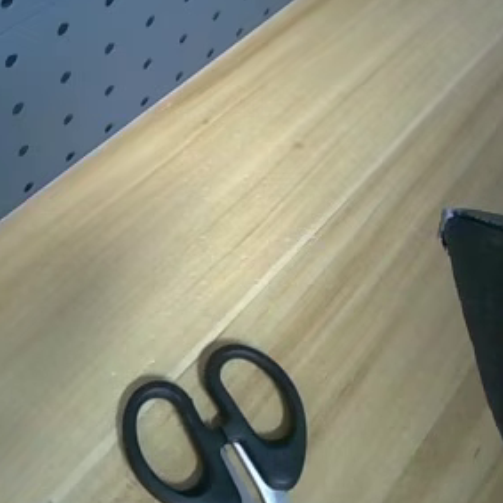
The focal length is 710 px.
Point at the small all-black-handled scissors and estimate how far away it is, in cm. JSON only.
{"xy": [219, 500], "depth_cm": 23.7}
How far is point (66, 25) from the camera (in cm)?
25.7
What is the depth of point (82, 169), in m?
0.320
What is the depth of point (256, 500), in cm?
24.1
